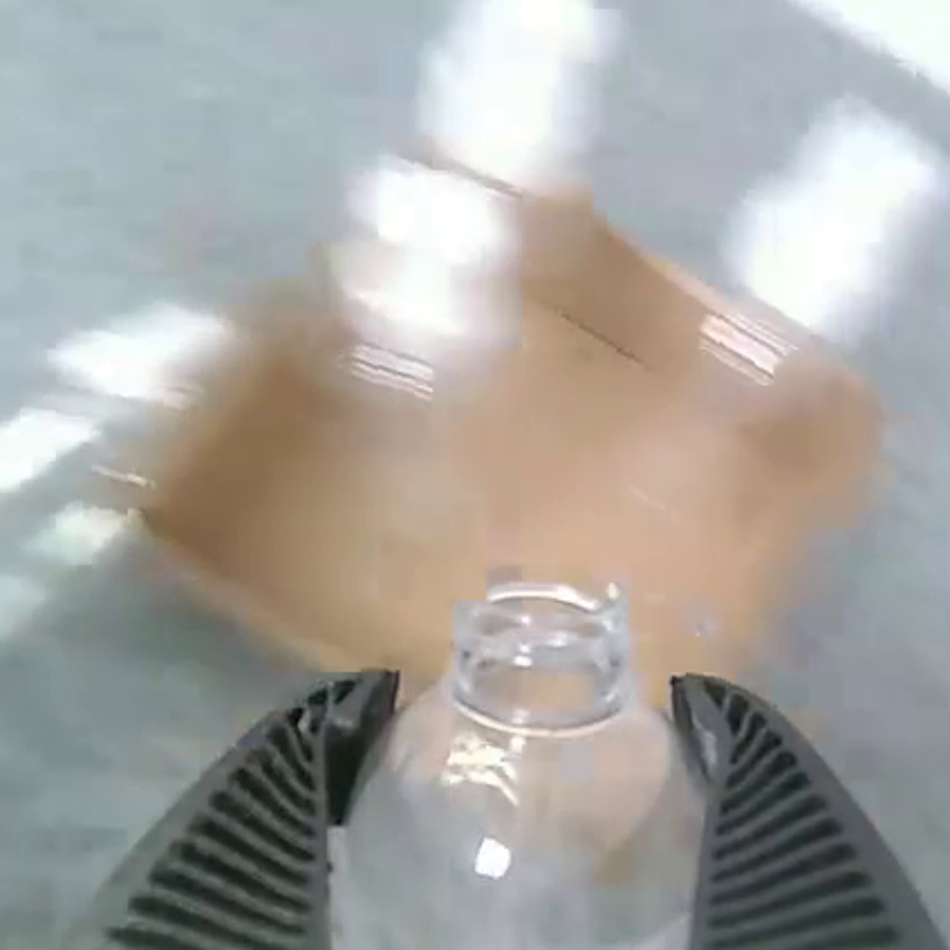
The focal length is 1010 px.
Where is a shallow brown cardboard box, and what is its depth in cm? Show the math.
Location: (619, 451)
Edge pixels: (251, 314), (763, 623)
Span in the image = √((763 - 251)² + (623 - 314)²) = 598 px
Physical span ≈ 20.9 cm
Distance = focal length × physical span / span in the image = 1010 × 20.9 / 598 = 35.3 cm
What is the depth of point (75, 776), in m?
0.282
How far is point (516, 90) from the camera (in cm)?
42.9
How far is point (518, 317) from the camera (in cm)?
37.9
